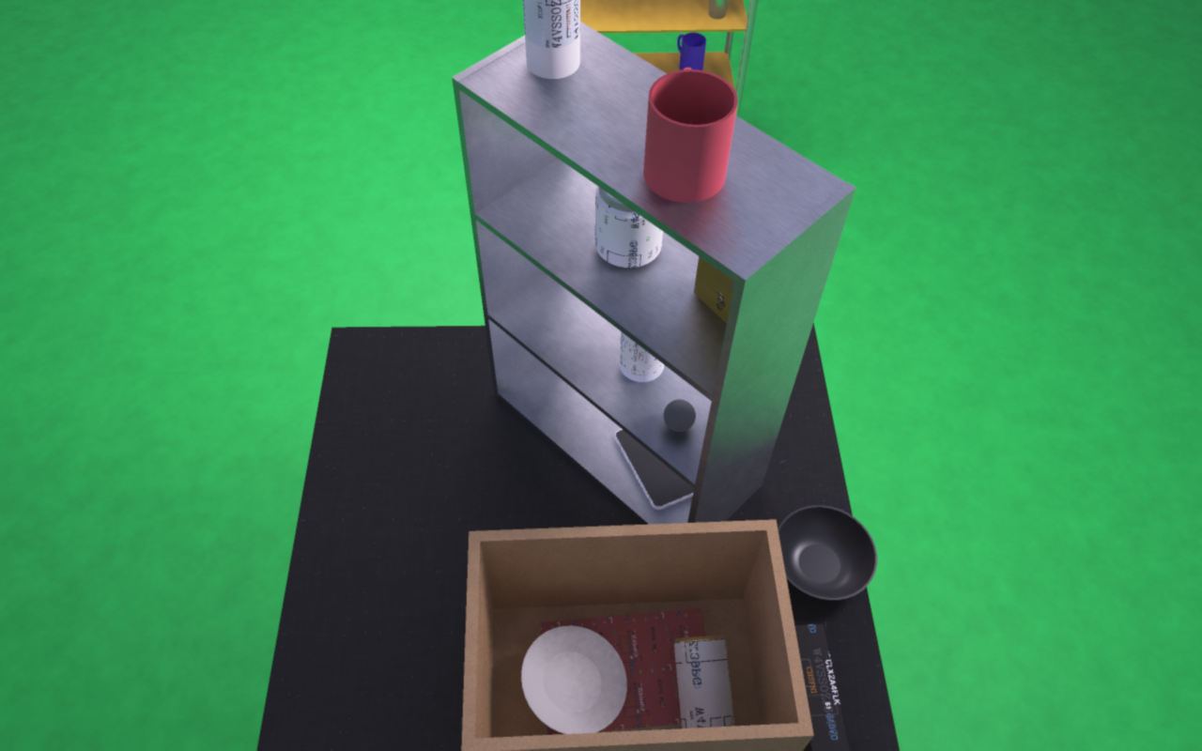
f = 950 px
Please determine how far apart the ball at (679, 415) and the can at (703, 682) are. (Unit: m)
~0.33 meters

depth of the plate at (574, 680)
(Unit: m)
~1.24 meters

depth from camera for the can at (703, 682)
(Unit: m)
~1.18 meters

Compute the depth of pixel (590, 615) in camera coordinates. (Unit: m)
~1.33 meters

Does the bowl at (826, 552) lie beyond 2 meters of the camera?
no

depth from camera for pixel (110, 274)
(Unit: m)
~2.66 meters

